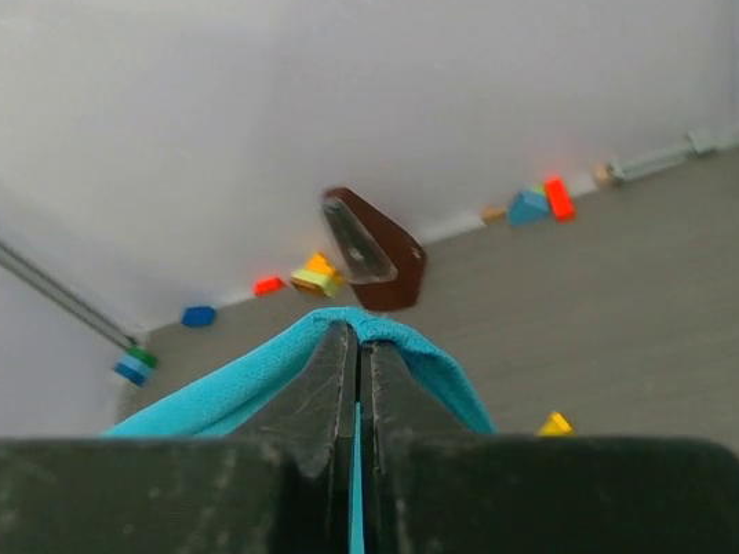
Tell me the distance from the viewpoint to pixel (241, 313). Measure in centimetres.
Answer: ~107.0 centimeters
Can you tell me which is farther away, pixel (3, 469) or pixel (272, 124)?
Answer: pixel (272, 124)
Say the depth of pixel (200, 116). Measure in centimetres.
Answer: ~82.0 centimeters
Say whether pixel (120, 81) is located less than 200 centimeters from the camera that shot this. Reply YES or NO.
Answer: YES
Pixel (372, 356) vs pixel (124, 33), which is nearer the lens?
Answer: pixel (372, 356)
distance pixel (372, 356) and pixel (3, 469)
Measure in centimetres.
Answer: ~8.7 centimeters
